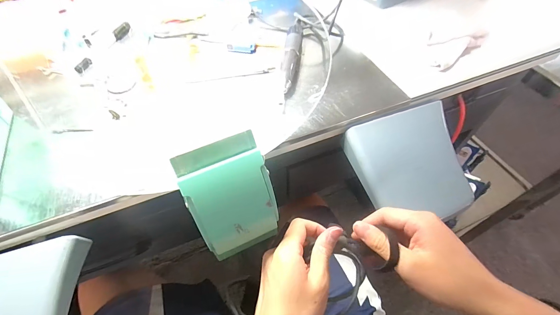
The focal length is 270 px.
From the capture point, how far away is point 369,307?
444 mm

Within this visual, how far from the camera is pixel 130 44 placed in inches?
17.81

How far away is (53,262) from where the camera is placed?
0.862 ft

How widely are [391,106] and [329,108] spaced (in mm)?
88

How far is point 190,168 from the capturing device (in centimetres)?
23.0

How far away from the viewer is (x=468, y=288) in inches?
8.84

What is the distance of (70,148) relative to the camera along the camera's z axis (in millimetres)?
315

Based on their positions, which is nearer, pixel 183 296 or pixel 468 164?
pixel 183 296

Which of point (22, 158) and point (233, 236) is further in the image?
point (22, 158)

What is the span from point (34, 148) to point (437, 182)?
0.492 metres

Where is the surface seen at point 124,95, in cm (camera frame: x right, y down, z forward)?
(-20.9, -8.4, 36.4)

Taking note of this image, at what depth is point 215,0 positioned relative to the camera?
1.776ft

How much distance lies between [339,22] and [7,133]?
0.585 meters

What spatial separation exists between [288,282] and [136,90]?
31.6cm

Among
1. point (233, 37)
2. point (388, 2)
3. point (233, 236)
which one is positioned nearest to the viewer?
point (233, 236)

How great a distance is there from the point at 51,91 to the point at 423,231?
497 mm

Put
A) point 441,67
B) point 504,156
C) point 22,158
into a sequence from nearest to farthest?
point 22,158 < point 441,67 < point 504,156

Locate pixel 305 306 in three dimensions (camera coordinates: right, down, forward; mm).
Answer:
(24, 137, 248)

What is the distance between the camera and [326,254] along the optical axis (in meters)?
0.275

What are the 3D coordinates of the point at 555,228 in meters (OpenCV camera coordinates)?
(1.256, 0.326, 1.235)

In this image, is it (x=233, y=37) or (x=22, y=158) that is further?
(x=233, y=37)

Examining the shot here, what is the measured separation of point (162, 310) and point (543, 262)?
1.407 meters

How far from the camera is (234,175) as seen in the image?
0.236m
